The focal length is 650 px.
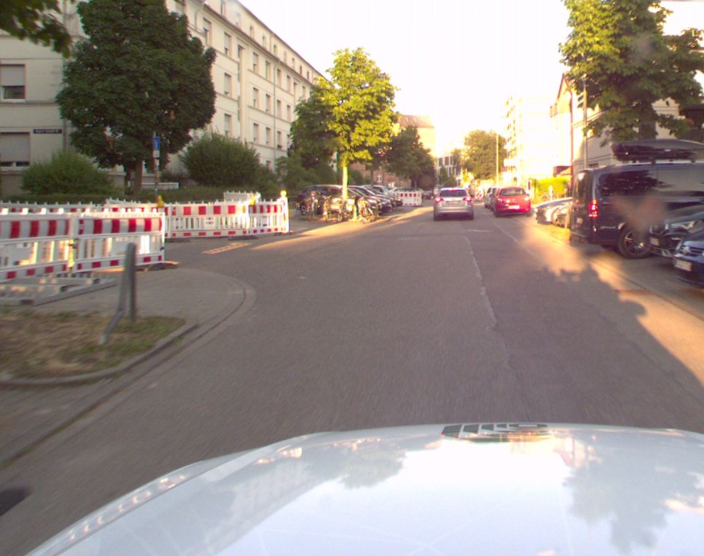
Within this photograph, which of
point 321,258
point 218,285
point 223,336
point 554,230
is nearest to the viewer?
point 223,336

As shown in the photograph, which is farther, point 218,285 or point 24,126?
point 24,126

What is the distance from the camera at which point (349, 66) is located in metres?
27.6

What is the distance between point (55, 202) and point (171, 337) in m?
18.6

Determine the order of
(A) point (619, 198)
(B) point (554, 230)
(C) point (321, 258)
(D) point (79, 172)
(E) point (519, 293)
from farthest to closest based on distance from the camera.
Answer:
(D) point (79, 172) > (B) point (554, 230) > (C) point (321, 258) > (A) point (619, 198) > (E) point (519, 293)

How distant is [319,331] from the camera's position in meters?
7.42

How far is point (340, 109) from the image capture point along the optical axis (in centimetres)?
2687

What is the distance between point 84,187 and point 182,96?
5081 millimetres

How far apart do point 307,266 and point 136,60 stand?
52.9 feet

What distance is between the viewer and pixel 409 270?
39.6 ft

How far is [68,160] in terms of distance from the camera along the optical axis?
25.3 metres

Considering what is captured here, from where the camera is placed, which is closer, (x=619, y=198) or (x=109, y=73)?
(x=619, y=198)

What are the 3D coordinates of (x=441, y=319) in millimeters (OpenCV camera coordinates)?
(1045, 478, 7487)

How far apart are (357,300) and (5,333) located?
3864 mm

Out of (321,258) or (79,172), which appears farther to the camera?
(79,172)

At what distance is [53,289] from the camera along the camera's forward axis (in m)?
9.73

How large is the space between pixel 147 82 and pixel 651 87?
18545 mm

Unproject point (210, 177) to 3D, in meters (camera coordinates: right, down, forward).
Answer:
(-7.69, -5.66, 38.26)

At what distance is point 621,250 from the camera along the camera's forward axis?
40.5ft

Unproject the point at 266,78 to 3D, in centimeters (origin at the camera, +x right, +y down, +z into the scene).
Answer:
(-760, -1777, 5920)

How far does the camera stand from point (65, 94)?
2674cm

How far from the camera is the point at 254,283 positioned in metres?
11.5

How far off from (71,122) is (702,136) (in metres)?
32.1
